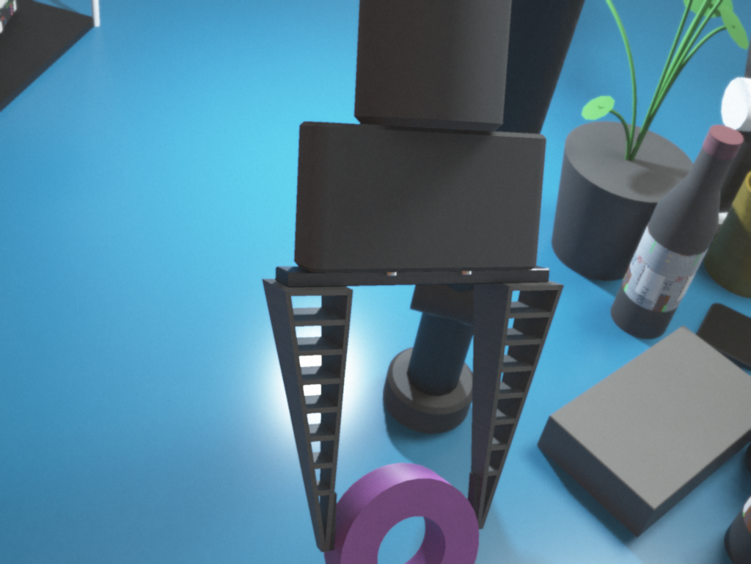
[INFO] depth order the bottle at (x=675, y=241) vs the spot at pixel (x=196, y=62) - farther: spot at pixel (x=196, y=62)
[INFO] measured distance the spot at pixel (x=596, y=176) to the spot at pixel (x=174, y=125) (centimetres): 49.3
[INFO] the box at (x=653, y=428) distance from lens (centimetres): 82.1
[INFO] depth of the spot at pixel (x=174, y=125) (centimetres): 111.3
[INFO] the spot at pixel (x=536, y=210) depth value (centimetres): 39.3
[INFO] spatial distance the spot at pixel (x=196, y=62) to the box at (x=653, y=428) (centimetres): 74.4
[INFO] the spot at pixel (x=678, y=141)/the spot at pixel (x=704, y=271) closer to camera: spot at pixel (x=704, y=271)
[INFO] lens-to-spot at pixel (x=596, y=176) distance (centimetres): 94.3
